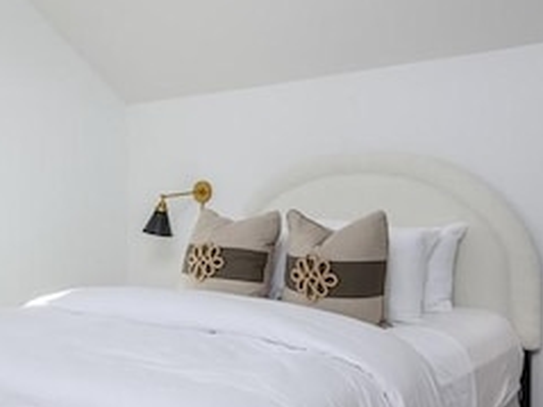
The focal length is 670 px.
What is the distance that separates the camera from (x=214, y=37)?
342cm

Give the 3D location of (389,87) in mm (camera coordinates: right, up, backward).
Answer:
(525, 544, -3282)

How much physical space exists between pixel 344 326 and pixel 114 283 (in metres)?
2.47

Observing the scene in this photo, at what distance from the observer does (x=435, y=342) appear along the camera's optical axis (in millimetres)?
2241

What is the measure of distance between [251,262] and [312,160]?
0.77 m

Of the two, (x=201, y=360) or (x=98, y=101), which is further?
(x=98, y=101)

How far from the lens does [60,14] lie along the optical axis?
3.59m

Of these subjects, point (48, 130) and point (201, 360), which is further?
point (48, 130)

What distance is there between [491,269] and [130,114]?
235 centimetres

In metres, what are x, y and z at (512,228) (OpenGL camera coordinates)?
(0.94, -0.10, -2.90)

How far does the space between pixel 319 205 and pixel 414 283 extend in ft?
2.52

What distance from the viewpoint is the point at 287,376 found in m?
1.55

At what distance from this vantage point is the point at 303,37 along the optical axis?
3.27m

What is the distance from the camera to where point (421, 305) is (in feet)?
9.13

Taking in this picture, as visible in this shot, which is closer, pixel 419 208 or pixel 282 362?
pixel 282 362

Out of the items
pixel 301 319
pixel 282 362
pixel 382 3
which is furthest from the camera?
pixel 382 3

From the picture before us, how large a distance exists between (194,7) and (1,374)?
222cm

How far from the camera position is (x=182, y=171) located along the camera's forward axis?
13.0ft

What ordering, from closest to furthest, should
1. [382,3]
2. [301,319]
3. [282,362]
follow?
1. [282,362]
2. [301,319]
3. [382,3]

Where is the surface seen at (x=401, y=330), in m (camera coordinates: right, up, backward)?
(0.42, -0.43, -2.40)

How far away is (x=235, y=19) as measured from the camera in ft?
10.7

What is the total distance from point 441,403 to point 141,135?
276cm

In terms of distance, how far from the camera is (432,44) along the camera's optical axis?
10.2 feet
